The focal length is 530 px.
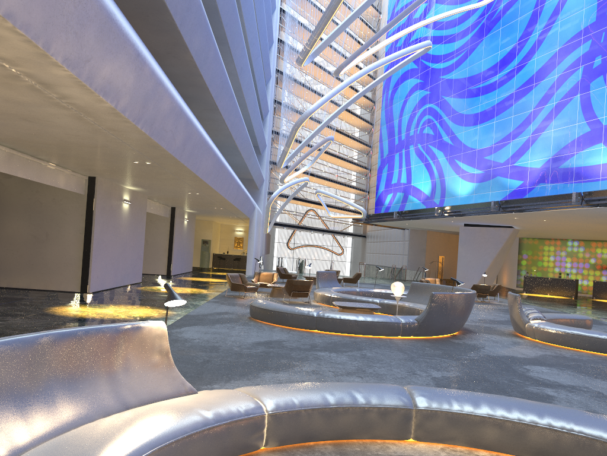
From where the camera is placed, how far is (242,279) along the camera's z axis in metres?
17.8

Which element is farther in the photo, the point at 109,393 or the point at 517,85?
the point at 517,85

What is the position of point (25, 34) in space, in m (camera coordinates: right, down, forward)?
(-2.55, -1.94, 4.83)

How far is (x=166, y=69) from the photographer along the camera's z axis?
15.5 m

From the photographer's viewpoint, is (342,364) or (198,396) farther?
(342,364)

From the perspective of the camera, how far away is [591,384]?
25.0 ft

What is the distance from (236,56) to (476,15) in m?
18.0

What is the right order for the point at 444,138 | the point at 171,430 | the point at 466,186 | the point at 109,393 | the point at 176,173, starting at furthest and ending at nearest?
1. the point at 444,138
2. the point at 466,186
3. the point at 176,173
4. the point at 109,393
5. the point at 171,430

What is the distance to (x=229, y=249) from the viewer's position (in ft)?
142

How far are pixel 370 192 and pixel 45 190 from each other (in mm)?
47428

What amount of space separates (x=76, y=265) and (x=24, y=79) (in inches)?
401

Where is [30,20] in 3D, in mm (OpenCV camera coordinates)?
(-2490, -2053, 4792)

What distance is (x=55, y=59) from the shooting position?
5445 millimetres

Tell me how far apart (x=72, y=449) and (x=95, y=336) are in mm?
995

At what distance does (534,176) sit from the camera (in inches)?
1000

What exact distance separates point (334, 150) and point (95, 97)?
47.7 meters

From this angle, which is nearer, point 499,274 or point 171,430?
point 171,430

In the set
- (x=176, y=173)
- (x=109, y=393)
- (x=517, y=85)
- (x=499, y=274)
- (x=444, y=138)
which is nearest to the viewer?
(x=109, y=393)

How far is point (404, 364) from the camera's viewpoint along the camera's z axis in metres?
8.18

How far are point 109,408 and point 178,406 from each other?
1.59ft

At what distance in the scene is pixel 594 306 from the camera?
24.7 m

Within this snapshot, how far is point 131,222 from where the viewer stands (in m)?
19.1

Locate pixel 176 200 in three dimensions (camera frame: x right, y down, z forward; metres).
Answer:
(-5.44, -1.93, 22.57)
